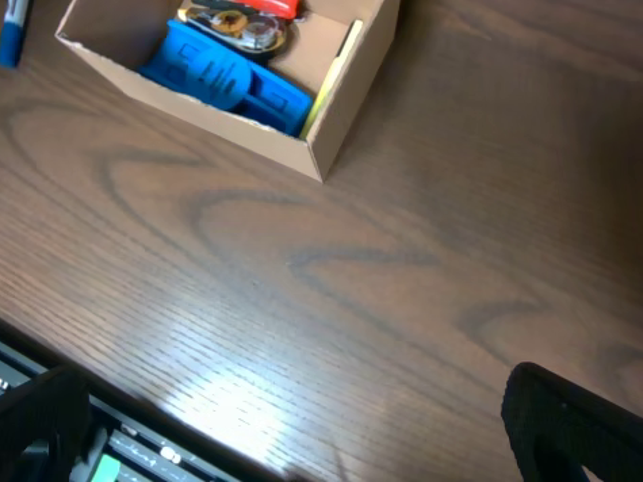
Looking at the fingertips, which is closer: the box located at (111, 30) or the blue marker located at (12, 57)?
The box
